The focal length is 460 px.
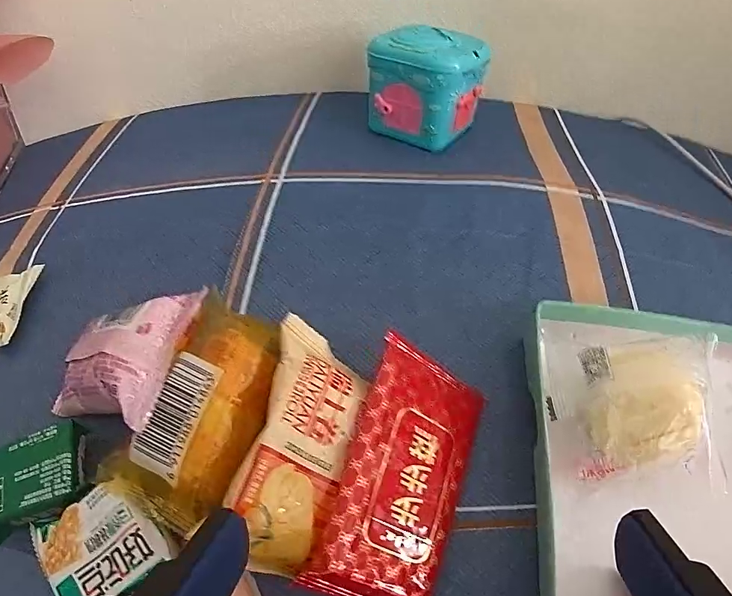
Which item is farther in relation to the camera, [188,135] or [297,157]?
[188,135]

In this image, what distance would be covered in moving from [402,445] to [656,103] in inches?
18.11

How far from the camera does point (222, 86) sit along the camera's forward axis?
0.423 metres

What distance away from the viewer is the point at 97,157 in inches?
15.05

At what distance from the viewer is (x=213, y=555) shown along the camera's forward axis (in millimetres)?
84

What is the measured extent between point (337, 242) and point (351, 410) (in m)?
0.128

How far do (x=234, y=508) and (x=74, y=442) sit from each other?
0.104m

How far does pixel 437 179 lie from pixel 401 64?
0.092 meters

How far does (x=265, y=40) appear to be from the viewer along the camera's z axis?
1.282 ft

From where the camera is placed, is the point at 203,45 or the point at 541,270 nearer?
the point at 541,270

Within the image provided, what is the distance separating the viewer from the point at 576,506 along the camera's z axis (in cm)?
17.9

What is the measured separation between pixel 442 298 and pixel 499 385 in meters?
0.060

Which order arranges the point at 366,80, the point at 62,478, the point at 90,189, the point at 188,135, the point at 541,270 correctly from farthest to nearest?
1. the point at 366,80
2. the point at 188,135
3. the point at 90,189
4. the point at 541,270
5. the point at 62,478

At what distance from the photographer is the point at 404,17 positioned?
1.223 feet

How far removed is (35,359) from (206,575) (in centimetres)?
24.4

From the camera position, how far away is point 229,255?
0.920ft

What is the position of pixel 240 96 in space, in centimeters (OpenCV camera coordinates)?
(-13.2, -21.1, 43.2)

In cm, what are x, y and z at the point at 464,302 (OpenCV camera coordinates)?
(5.5, 0.2, 25.4)

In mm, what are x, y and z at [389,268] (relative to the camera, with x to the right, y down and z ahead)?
(13, -17, 270)

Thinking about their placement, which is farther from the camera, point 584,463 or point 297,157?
point 297,157

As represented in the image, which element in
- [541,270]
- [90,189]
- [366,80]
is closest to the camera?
[541,270]

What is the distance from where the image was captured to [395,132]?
359 millimetres

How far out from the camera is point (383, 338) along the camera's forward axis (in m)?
0.240
